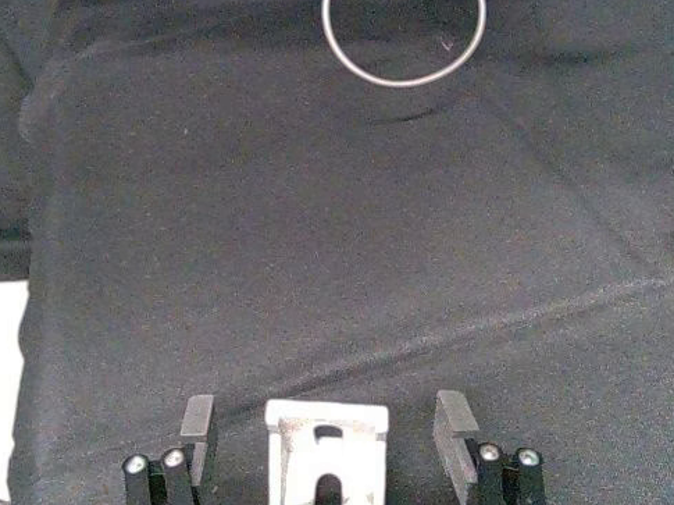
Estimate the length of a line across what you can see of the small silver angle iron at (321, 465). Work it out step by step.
Physical span ≈ 3.5 cm
Edges: (268, 465), (385, 465)
Span in pixels = 385 − 268 = 117 px
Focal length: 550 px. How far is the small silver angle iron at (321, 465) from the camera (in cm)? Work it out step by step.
Distance = focal length × physical span ÷ span in pixels = 550 × 3.5 ÷ 117 = 16.5 cm
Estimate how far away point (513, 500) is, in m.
0.13
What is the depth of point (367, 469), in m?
0.17
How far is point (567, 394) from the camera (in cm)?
19.6
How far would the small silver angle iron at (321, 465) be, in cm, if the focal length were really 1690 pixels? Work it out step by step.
Distance = focal length × physical span ÷ span in pixels = 1690 × 3.5 ÷ 117 = 50.6 cm
